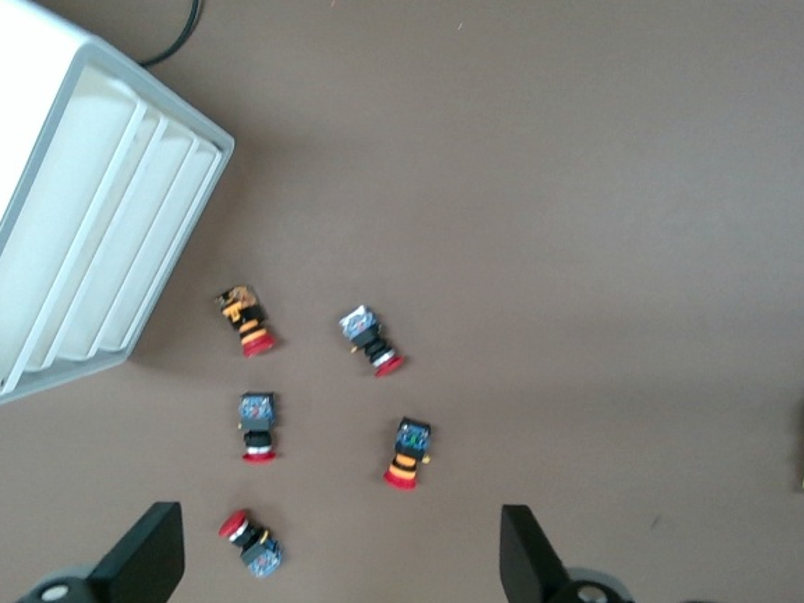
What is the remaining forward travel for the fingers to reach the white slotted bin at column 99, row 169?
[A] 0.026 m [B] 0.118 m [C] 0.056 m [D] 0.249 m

[D]

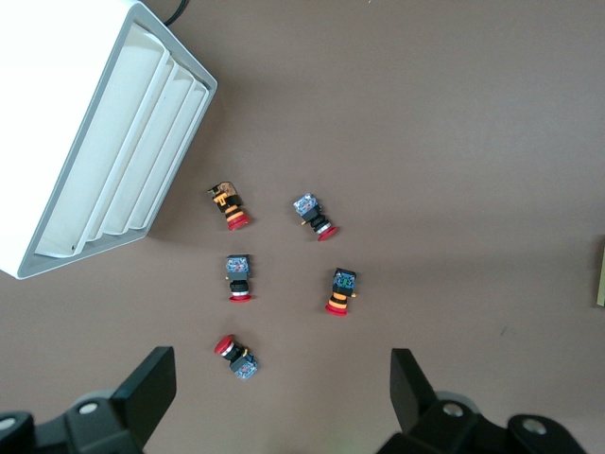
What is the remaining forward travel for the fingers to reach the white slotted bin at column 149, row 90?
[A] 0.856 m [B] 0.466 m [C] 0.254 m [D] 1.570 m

[C]

